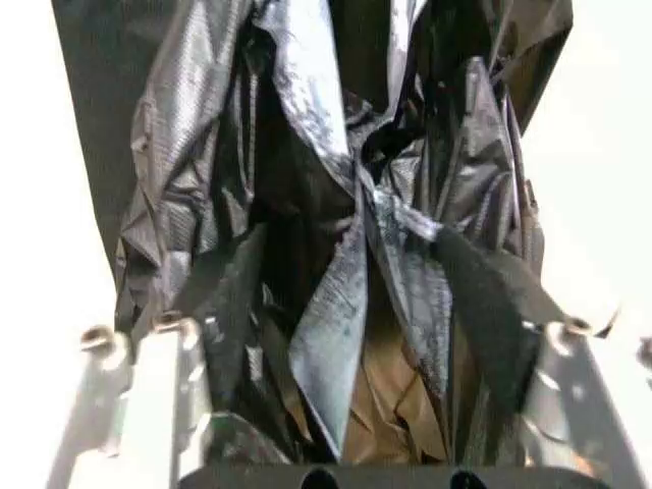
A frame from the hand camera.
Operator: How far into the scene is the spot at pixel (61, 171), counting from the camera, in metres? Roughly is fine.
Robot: 0.23 m.
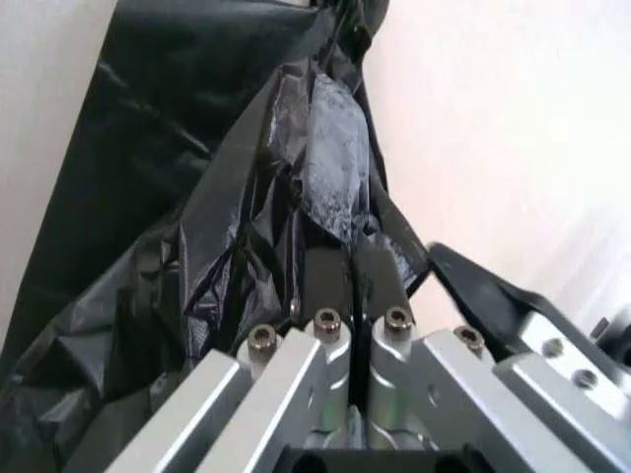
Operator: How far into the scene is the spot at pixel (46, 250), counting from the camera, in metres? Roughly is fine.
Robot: 0.21 m.
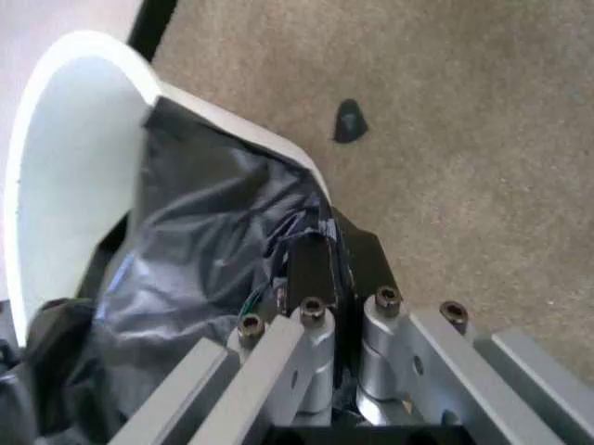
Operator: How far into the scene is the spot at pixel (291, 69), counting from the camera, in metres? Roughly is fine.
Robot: 0.42 m.
